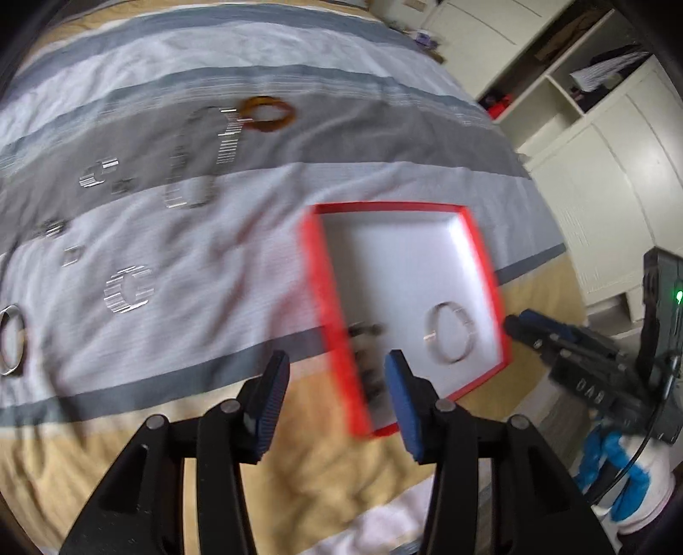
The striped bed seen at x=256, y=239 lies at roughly 10 inches from the camera.
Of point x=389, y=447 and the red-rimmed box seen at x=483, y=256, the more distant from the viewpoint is the red-rimmed box seen at x=483, y=256.
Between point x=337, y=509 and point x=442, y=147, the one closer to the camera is point x=337, y=509.
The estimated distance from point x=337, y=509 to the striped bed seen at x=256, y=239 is 11 inches.
